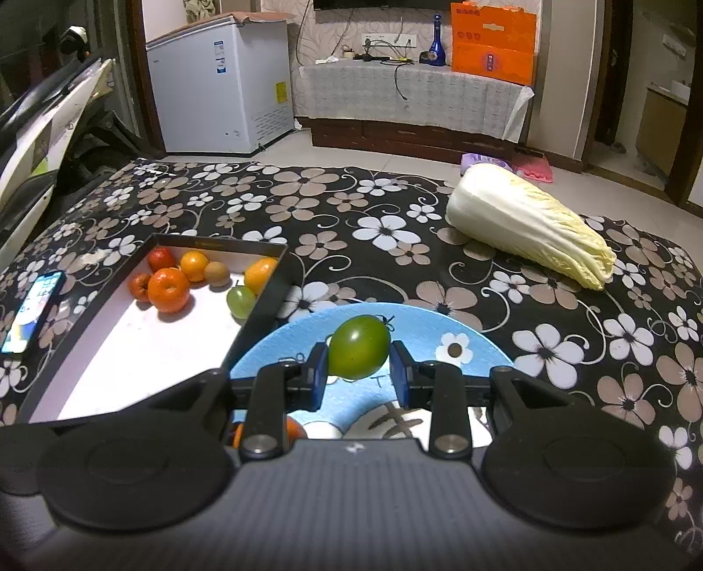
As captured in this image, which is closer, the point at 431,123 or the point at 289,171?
the point at 289,171

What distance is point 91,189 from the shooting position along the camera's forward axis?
915 millimetres

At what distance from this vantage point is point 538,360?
0.235m

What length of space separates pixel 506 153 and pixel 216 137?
5.467 ft

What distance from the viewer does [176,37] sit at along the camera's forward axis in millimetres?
1353

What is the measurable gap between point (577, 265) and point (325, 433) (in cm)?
28.4

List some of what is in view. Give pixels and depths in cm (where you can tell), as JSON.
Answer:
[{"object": "phone", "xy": [32, 312]}, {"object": "dark-walled fruit tray", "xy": [273, 294], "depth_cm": 26.4}]

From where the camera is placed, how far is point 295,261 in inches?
13.40

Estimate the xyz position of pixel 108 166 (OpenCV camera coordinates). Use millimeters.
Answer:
(-1087, -457, 1071)

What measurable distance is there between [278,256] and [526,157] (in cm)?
185.4

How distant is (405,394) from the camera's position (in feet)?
0.312

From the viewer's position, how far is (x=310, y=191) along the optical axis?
460 millimetres

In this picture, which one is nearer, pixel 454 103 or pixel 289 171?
pixel 289 171

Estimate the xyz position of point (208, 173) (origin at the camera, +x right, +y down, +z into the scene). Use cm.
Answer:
(-26.9, -17.7, 53.5)

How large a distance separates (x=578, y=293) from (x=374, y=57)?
6.314ft

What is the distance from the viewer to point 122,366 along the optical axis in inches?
9.03

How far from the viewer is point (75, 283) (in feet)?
1.039

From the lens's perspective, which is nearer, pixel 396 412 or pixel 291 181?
pixel 396 412
